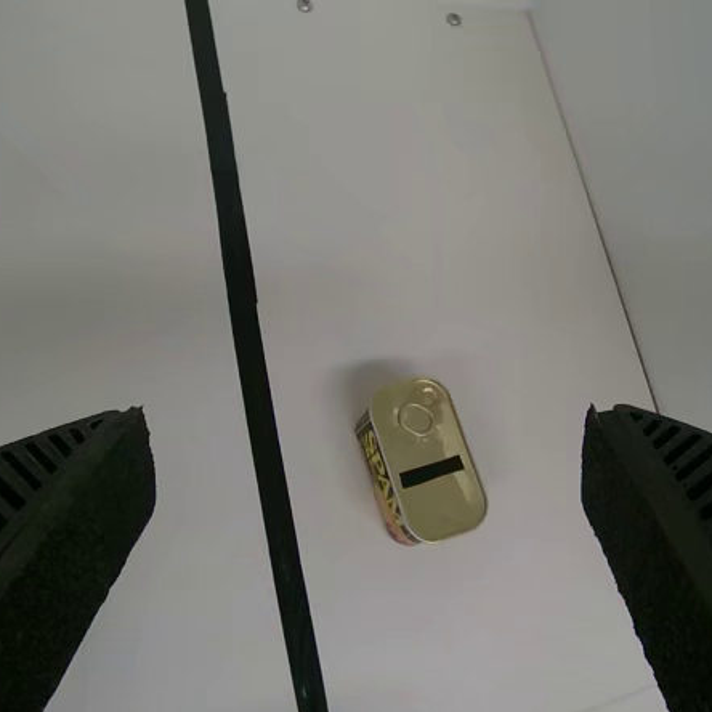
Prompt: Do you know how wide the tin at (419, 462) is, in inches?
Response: 2.5 inches

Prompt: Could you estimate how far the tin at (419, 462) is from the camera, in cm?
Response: 38.7 centimetres

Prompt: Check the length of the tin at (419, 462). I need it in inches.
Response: 4.0 inches

